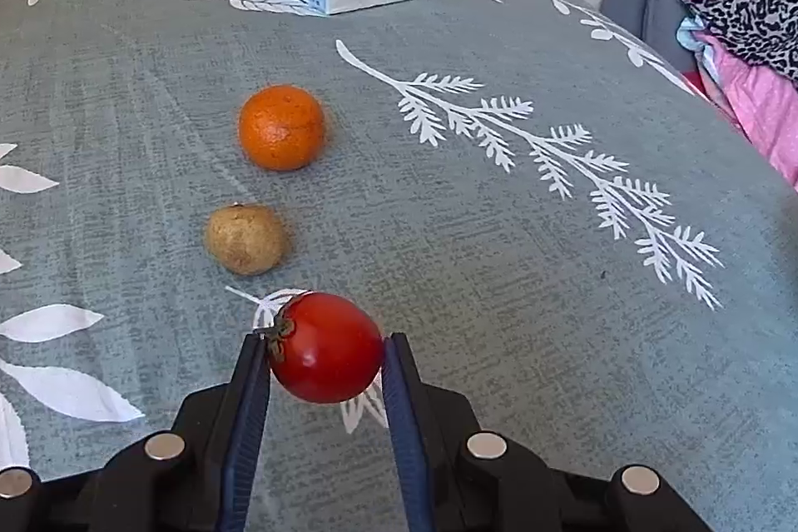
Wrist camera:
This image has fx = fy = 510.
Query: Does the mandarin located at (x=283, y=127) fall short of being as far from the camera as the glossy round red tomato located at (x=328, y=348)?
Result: No
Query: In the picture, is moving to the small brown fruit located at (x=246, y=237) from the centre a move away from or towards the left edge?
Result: Towards
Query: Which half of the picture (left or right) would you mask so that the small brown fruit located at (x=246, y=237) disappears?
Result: Left
